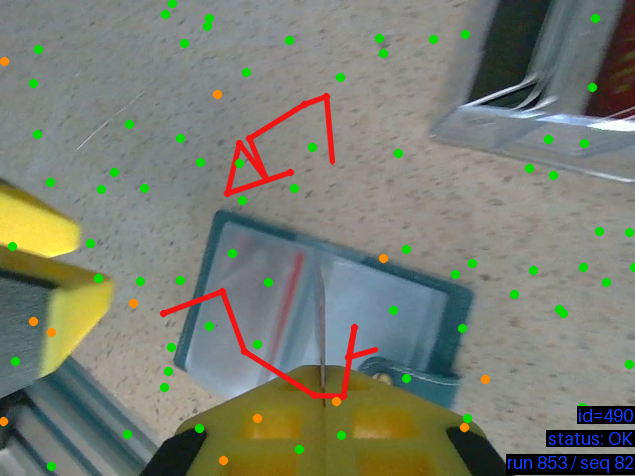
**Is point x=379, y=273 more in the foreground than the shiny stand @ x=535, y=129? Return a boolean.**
False

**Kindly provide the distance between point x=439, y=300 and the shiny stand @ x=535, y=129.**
That's roughly 88 mm.

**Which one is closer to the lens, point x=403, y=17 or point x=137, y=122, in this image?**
Point x=403, y=17 is closest.

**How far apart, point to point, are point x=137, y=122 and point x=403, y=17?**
Roughly 194 mm in a straight line.

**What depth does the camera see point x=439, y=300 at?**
It's roughly 193 mm from the lens.

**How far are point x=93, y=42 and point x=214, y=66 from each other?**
My estimate is 124 mm.

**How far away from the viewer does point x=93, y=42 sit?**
I'd estimate 303 mm.

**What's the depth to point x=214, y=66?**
257 mm, roughly.

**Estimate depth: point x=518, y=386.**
Roughly 179 mm from the viewpoint.

